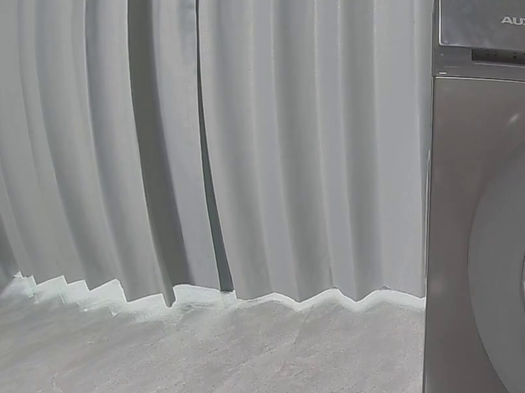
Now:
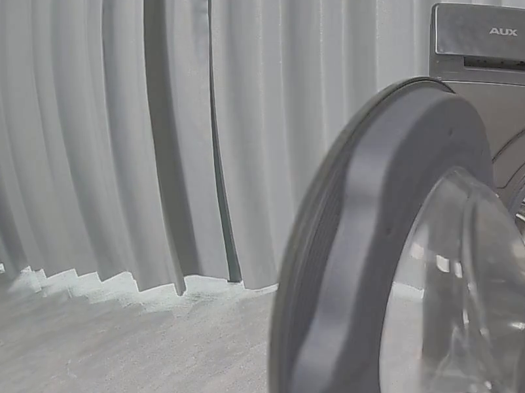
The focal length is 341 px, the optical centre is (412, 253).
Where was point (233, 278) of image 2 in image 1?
[224, 288]
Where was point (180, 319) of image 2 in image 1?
[170, 330]
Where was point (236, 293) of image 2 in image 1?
[228, 303]
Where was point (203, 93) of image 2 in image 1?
[191, 94]
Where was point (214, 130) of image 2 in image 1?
[203, 132]
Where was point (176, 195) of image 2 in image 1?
[164, 201]
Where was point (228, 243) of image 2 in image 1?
[218, 251]
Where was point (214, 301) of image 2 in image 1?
[205, 312]
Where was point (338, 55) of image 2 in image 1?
[333, 53]
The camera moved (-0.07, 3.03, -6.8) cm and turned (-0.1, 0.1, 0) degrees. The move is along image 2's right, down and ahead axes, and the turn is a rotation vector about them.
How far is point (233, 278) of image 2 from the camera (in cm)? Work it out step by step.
Match in image 1: (224, 288)
Lens distortion: too large to triangulate
Depth ≈ 130.3 cm
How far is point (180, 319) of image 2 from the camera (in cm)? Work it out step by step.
Match in image 1: (170, 330)
Lens distortion: too large to triangulate
Depth ≈ 109.2 cm
